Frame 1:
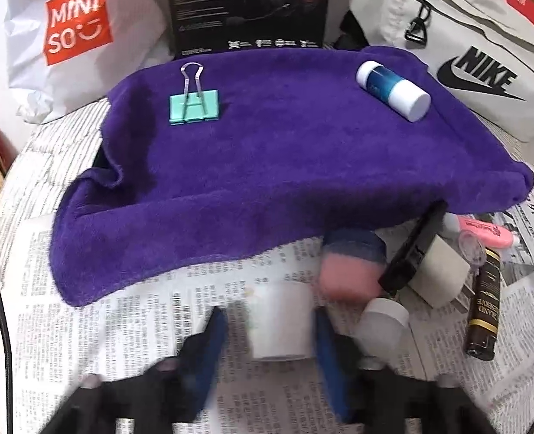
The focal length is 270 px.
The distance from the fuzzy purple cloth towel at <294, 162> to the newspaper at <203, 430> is 17.2 cm.
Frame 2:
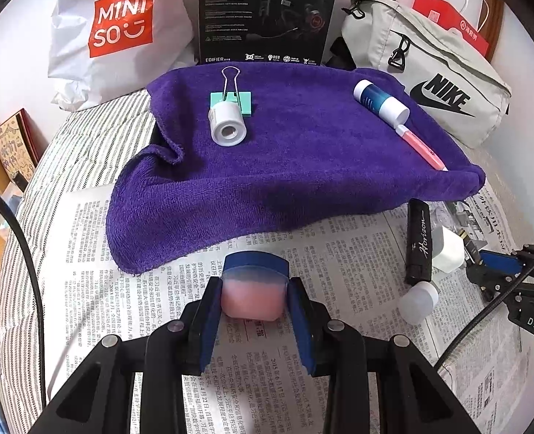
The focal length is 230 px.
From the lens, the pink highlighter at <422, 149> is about 21.4 cm away.
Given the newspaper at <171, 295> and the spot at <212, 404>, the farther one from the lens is the newspaper at <171, 295>.
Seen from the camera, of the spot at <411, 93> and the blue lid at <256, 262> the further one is the spot at <411, 93>.
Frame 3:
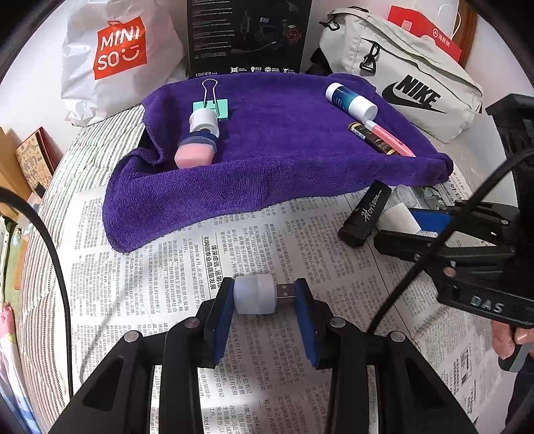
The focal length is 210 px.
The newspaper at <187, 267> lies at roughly 13.0 cm from the camera.
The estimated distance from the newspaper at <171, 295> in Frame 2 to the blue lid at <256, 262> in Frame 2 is 5.5 cm.
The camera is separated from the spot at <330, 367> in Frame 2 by 6.4 cm.
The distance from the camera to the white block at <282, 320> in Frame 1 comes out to 10.0 cm.
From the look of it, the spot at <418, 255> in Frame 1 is 11.4 cm from the camera.
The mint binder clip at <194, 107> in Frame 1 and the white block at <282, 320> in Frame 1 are 18.9 cm apart.
